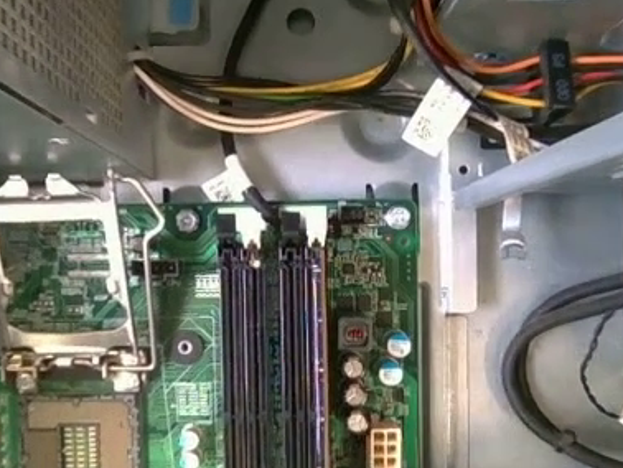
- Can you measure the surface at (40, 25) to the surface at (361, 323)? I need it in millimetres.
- 132 millimetres
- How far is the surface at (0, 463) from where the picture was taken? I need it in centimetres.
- 21.5 centimetres
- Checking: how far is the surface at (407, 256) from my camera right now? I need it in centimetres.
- 22.4 centimetres
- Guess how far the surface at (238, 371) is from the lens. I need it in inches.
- 8.4 inches
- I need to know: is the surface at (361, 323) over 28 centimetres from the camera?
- Nope
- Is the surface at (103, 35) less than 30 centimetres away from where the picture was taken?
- Yep
